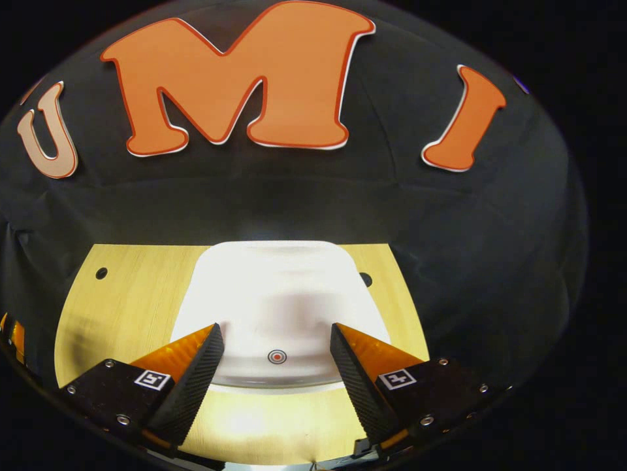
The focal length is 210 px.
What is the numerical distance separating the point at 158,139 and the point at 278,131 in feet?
0.59

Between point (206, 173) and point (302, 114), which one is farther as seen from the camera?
point (206, 173)

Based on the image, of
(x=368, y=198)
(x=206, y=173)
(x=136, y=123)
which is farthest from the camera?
(x=368, y=198)

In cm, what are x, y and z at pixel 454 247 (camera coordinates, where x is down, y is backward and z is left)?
(3.7, -55.0, -44.9)

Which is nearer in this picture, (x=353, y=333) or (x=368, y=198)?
(x=353, y=333)

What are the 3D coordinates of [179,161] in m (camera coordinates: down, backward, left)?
(-0.141, -0.270, 0.209)

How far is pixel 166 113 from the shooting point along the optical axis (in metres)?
0.18

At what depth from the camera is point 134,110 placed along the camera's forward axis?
0.16m

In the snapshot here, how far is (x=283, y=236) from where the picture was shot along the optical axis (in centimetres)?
54.3

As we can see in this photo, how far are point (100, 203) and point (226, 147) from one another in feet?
1.23

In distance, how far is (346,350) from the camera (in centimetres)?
10.9

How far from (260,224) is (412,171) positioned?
14.10 inches

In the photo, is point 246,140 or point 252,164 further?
point 252,164

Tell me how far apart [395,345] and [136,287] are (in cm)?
71.0

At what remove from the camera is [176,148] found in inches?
9.49

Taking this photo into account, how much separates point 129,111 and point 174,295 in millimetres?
485

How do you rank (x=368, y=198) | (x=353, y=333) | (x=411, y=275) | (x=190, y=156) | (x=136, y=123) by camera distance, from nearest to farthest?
1. (x=353, y=333)
2. (x=136, y=123)
3. (x=190, y=156)
4. (x=368, y=198)
5. (x=411, y=275)

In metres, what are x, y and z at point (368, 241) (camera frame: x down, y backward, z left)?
(0.020, -0.622, -0.168)

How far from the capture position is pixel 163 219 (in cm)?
40.4

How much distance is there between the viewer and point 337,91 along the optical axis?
21.1cm

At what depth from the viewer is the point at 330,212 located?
0.47 meters

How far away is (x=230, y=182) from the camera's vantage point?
338mm

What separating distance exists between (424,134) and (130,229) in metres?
0.72
